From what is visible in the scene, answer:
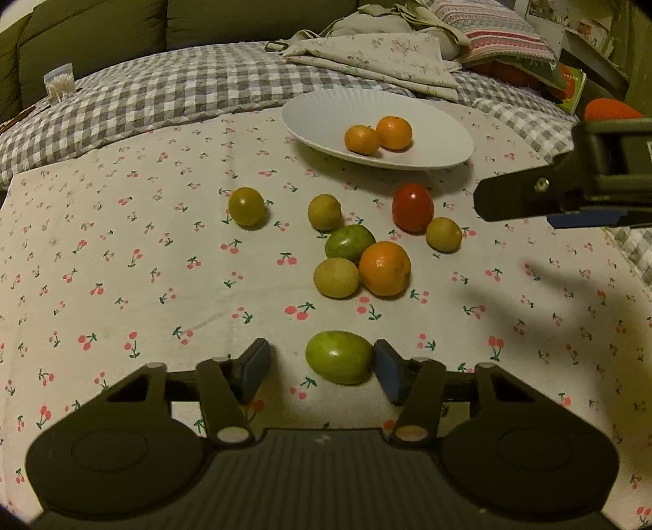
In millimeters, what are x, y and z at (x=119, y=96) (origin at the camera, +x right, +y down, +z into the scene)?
(-305, -267, 322)

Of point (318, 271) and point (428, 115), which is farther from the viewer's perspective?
point (428, 115)

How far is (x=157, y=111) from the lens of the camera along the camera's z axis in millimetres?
334

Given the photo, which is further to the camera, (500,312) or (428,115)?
(428,115)

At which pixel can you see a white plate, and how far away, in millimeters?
(448, 135), 306 millimeters

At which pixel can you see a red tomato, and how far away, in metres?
(413, 206), 0.220 metres

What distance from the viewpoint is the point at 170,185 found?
0.26 m

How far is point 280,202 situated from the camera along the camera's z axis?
251 mm

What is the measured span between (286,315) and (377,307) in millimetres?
57

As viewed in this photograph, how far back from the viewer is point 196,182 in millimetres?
265

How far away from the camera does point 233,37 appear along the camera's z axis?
0.64 m

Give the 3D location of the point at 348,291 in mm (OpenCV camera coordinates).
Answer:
(16, 10, 184)

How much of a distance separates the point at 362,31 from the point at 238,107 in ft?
1.39

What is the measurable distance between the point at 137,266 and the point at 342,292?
0.15m

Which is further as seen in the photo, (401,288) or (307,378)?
(401,288)

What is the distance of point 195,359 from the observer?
6.27 inches

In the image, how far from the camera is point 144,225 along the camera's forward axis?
23.0cm

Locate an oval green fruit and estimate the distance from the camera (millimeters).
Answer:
(340,357), 139 millimeters

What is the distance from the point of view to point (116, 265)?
0.664 ft

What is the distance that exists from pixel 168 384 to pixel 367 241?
0.15 m
